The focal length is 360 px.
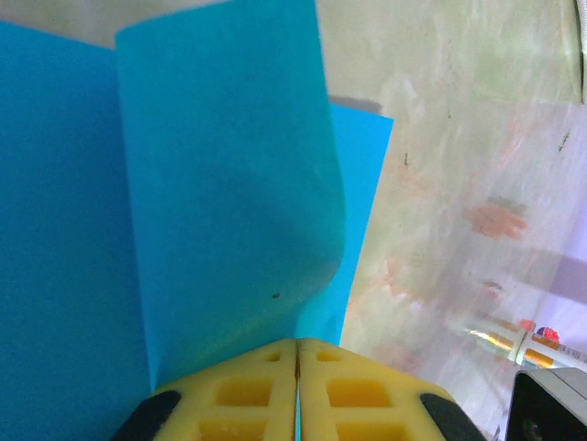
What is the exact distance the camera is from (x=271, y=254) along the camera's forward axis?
0.076 metres

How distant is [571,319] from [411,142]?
693mm

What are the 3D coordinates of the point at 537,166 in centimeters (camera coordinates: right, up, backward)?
(17.5, 3.8, -25.6)

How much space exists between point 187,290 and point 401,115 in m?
0.076

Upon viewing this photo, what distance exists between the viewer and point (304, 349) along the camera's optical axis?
81mm

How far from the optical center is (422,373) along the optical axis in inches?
7.51

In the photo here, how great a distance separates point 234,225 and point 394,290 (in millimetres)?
87

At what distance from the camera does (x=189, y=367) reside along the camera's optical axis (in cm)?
7.0

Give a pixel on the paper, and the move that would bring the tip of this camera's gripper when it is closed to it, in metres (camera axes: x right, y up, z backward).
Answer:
(220, 184), offset (-0.014, 0.036, 0.033)

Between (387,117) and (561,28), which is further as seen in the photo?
(561,28)

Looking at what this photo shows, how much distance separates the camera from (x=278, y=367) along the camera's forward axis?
7.4 cm

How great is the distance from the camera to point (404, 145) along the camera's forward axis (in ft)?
0.357

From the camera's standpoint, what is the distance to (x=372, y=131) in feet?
0.304

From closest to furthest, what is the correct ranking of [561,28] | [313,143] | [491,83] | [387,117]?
[313,143], [387,117], [491,83], [561,28]

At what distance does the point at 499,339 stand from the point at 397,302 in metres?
0.280

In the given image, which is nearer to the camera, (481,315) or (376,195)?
(376,195)

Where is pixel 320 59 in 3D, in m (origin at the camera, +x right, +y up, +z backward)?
(0.005, 0.031, -0.070)

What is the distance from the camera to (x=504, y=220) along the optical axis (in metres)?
0.228
